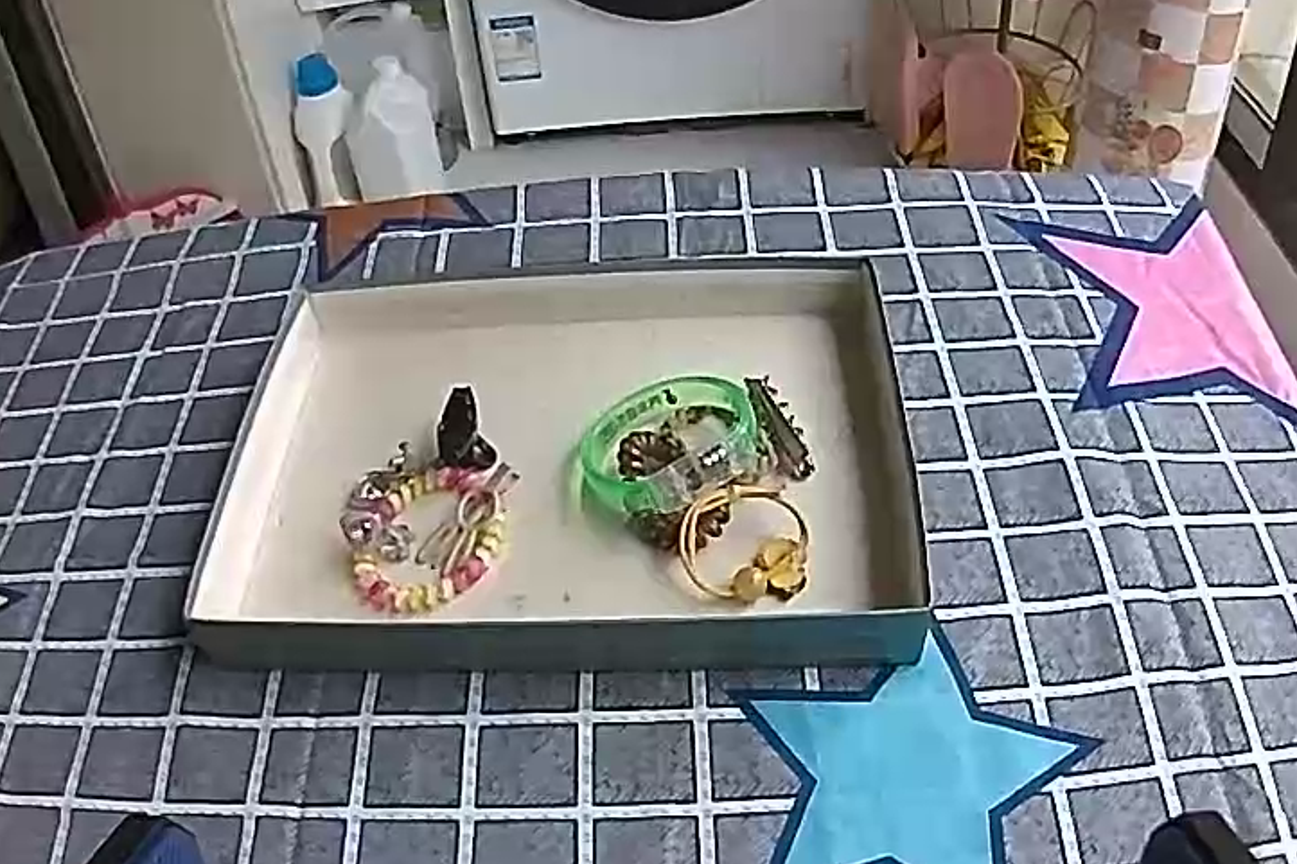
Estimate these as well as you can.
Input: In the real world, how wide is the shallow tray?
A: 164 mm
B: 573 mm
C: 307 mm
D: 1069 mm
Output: C: 307 mm
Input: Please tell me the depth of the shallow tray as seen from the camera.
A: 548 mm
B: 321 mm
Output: A: 548 mm
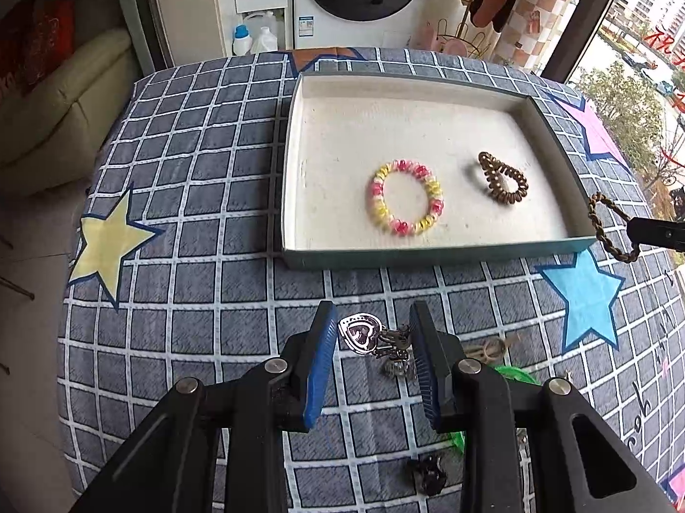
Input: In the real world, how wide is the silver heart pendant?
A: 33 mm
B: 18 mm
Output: B: 18 mm
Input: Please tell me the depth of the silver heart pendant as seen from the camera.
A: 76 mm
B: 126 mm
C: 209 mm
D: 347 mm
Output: B: 126 mm
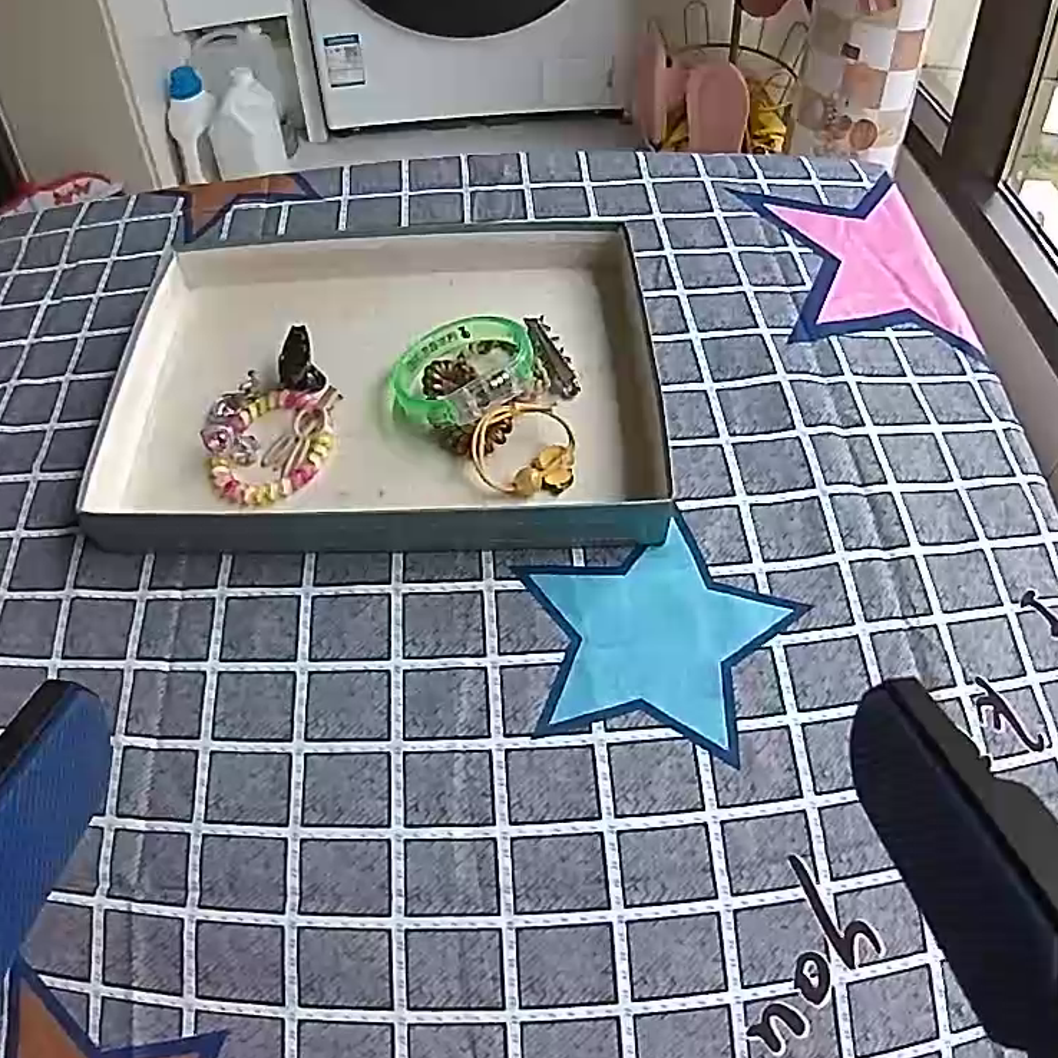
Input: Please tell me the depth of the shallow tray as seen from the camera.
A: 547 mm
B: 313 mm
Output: A: 547 mm
